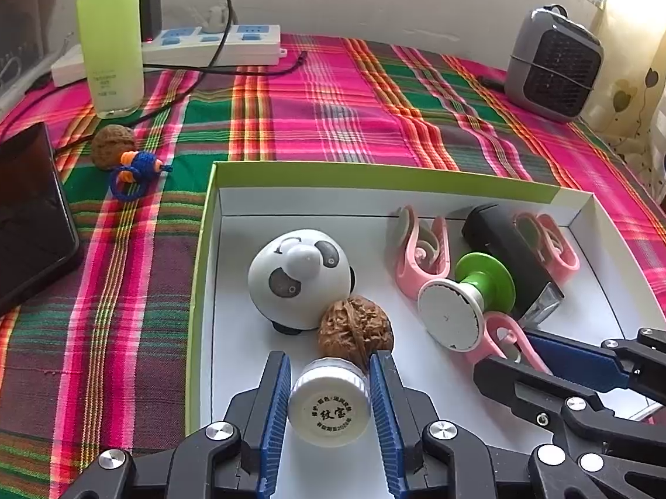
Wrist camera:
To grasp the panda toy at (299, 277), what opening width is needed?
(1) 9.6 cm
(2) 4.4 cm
(2)
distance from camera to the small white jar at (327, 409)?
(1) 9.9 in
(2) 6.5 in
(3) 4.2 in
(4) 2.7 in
(3)
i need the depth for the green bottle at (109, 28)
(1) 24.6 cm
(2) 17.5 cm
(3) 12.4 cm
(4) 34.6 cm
(2)
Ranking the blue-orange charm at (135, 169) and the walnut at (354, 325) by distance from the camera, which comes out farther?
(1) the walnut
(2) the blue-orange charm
(2)
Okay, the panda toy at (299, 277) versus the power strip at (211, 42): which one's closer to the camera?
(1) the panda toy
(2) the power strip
(1)
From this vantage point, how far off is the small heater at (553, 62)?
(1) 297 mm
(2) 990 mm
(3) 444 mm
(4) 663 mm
(1)
